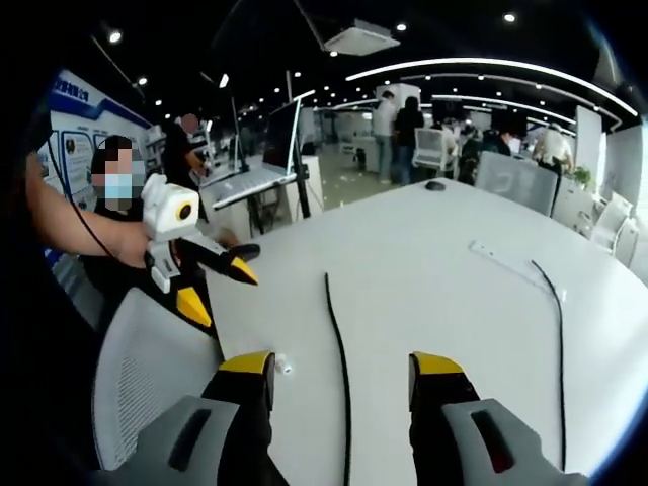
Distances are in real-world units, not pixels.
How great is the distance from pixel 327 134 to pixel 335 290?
16.570 feet

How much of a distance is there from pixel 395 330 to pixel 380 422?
0.149m

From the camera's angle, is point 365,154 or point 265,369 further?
point 365,154

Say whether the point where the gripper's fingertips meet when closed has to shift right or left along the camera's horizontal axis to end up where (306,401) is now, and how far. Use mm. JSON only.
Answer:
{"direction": "left", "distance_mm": 39}

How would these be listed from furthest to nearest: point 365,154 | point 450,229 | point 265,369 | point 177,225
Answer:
point 365,154, point 450,229, point 177,225, point 265,369

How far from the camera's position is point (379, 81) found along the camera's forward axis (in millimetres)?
3887

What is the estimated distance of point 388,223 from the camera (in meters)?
0.617

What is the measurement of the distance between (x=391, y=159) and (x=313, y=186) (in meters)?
1.730

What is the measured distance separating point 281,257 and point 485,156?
3.563ft

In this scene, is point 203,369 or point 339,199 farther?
point 339,199

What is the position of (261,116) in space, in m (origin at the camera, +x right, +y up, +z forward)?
(-1.614, 3.017, 3.927)

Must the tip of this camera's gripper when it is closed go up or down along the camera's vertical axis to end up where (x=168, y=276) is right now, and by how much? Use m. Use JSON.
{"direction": "up", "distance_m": 0.033}

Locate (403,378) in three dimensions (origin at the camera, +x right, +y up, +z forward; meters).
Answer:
(0.093, -0.169, 0.240)

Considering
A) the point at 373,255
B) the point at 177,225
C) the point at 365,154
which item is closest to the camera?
the point at 177,225

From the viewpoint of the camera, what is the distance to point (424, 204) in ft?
2.396

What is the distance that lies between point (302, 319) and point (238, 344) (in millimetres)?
119

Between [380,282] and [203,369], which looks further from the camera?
[380,282]

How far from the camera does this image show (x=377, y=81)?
391.0 centimetres

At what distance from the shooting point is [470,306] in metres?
0.323

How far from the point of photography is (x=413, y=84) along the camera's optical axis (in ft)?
12.188

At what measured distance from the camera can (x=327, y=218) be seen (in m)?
0.681

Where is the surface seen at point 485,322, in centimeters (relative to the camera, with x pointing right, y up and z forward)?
(25.9, -12.1, 28.5)

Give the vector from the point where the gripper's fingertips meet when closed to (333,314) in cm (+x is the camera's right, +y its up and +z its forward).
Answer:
(-0.4, -4.4, 22.6)

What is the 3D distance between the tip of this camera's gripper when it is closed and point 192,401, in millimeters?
93

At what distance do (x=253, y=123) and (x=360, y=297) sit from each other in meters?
4.967

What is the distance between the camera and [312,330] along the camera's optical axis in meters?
0.328

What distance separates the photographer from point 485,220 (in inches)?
23.45
